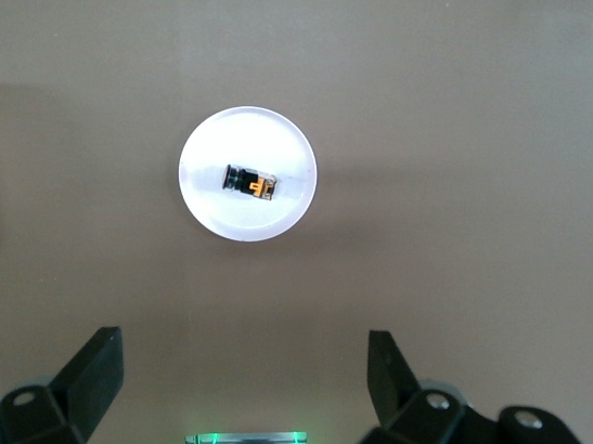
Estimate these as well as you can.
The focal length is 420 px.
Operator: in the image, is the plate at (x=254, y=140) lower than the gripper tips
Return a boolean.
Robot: false
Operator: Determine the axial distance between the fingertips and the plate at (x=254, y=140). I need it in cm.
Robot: 42.2
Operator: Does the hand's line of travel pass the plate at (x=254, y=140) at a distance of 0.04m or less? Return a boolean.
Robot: false
